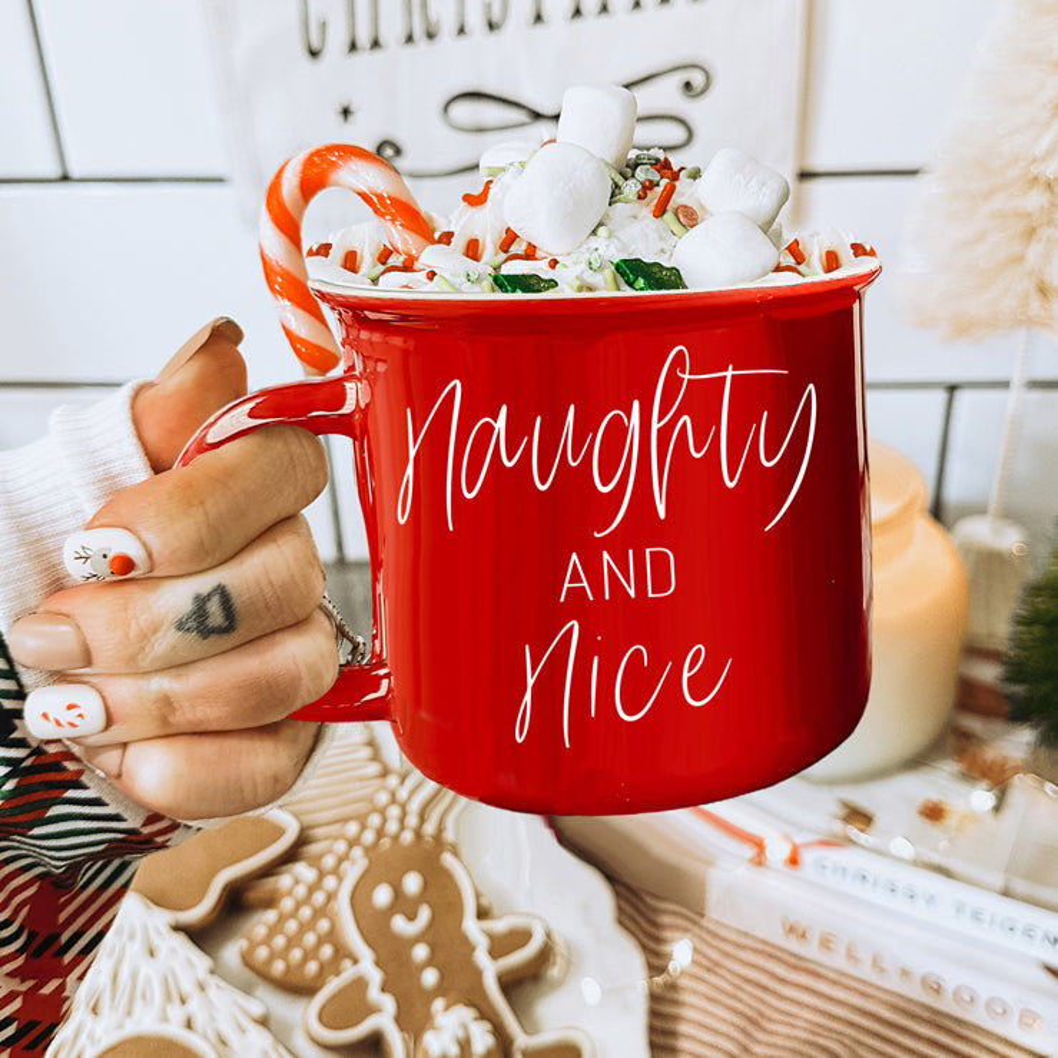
1. I'm curious how wide the candy cane near (288, 235) is.
about 4.0 centimeters
2. How wide is the marshmallow near (559, 198) from the gripper's point of view?
about 1.8 centimeters
3. How far should the jaws open to grab the red ceramic mug?
about 9.5 centimeters
